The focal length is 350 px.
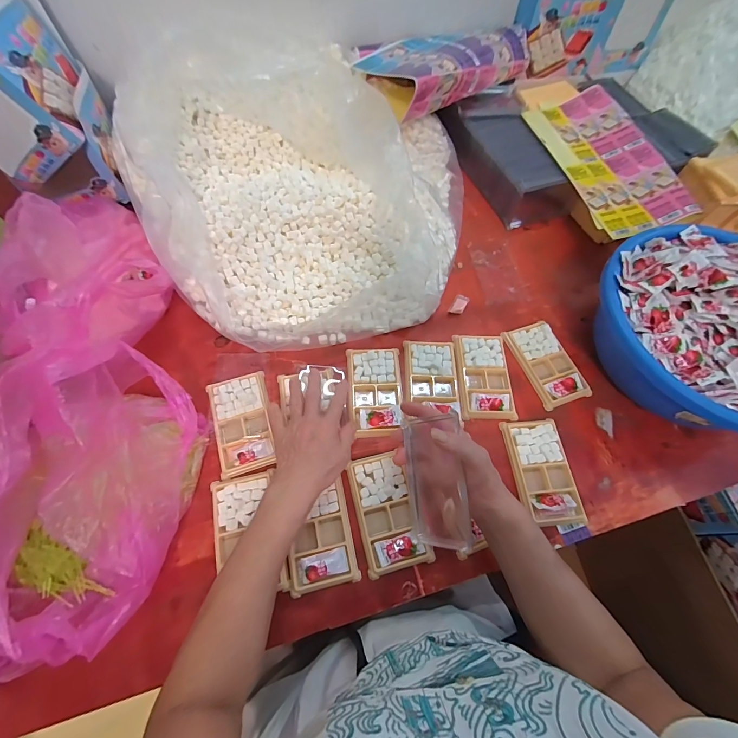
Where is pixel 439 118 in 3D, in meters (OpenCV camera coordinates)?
(0.139, -0.495, 0.702)

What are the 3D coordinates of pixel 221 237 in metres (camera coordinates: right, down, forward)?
(-0.228, -0.203, 0.549)

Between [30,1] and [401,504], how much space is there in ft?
2.981

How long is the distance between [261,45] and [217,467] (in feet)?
2.443

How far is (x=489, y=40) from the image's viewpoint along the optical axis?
664mm

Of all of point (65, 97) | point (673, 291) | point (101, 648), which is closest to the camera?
point (101, 648)

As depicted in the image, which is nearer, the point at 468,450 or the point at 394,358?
the point at 468,450

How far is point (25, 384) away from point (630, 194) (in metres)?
0.887

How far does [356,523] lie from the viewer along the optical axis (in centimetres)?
44.6

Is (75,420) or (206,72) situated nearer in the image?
(75,420)

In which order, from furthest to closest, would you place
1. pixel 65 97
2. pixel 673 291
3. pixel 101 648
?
pixel 65 97 > pixel 673 291 > pixel 101 648

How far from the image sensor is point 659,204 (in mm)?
589

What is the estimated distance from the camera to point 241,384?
19.98 inches

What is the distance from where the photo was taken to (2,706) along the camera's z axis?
356 mm

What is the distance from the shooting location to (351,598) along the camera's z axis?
411 millimetres

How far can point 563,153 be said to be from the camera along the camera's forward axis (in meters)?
0.658

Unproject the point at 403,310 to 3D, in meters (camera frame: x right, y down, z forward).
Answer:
(0.056, -0.094, 0.571)

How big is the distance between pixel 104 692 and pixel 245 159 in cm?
78.6

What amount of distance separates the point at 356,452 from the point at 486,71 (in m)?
0.723

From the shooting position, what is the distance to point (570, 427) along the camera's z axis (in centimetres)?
50.9

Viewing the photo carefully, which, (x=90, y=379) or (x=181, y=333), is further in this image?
(x=181, y=333)

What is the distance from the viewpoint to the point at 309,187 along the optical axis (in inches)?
23.43

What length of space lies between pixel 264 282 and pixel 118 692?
517 mm
